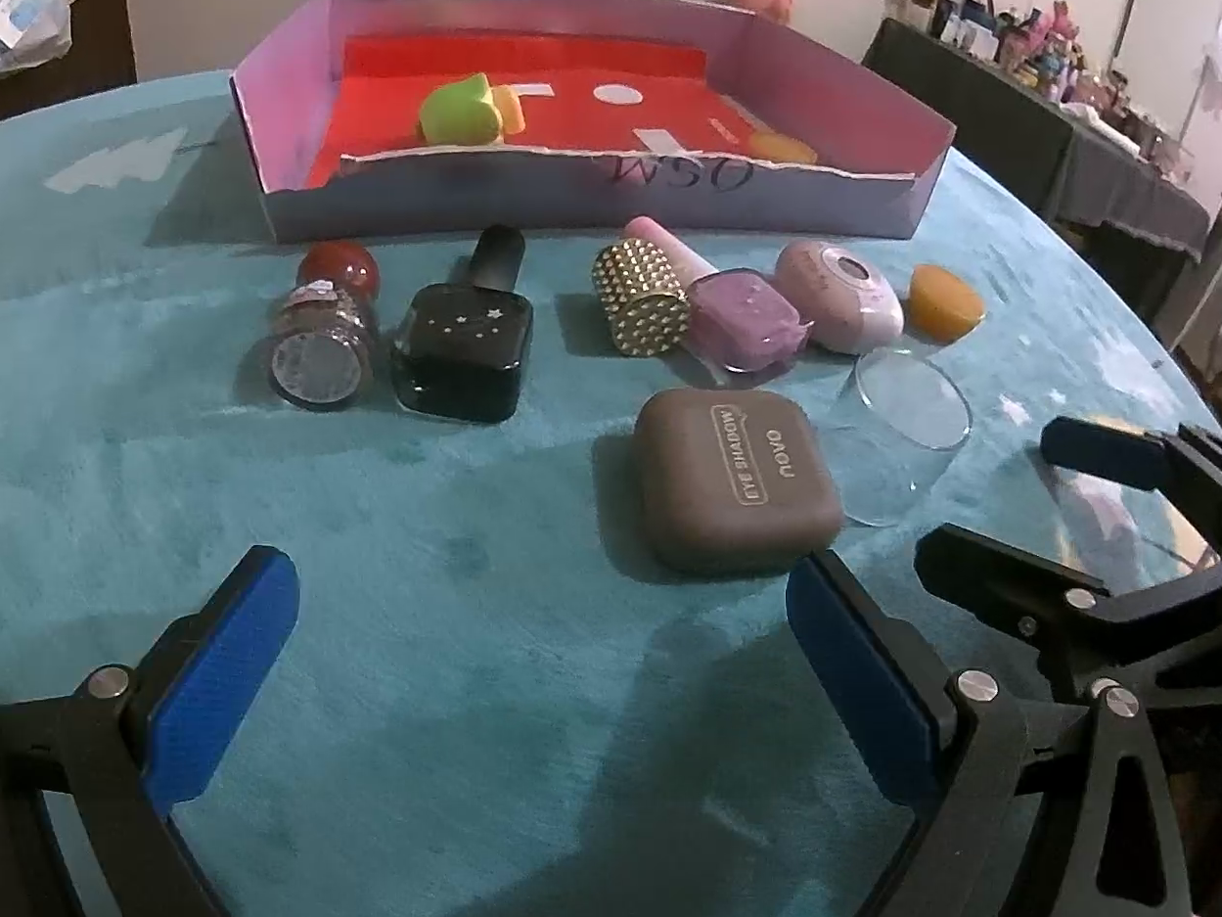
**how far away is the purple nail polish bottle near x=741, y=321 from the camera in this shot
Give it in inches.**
Around 6.9 inches.

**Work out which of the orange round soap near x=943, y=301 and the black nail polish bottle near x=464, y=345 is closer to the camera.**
I'd say the black nail polish bottle.

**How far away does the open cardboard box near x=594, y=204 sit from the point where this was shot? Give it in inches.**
That's 8.8 inches.

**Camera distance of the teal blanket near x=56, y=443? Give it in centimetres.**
Close to 13.7 centimetres.

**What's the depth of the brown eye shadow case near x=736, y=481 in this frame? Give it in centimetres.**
It's roughly 13.1 centimetres from the lens.

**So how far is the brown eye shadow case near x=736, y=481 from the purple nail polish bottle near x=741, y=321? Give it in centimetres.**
Estimated: 6.2 centimetres.

